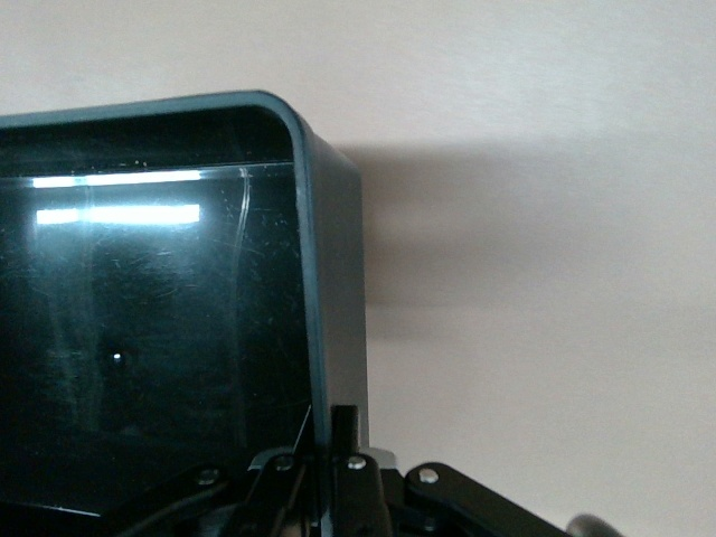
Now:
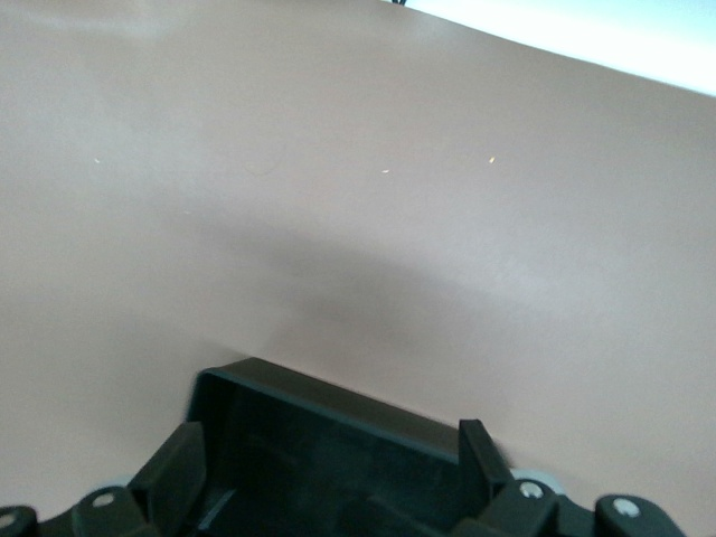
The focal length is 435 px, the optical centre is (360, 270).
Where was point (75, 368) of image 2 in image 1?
out of view
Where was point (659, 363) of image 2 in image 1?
out of view
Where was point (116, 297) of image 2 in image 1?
out of view
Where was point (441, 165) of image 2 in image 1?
out of view
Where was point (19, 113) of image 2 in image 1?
out of view
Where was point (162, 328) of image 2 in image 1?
out of view
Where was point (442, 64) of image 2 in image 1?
out of view
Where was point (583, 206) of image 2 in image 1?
out of view
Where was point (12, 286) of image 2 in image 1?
out of view
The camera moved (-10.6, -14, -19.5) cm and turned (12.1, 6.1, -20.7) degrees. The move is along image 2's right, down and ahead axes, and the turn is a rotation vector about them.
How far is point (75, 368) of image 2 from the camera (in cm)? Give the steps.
Same point in image 1: out of view, so can't triangulate
Depth ≈ 53.9 cm
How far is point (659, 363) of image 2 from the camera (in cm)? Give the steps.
Same point in image 1: out of view, so can't triangulate
Depth ≈ 43.7 cm
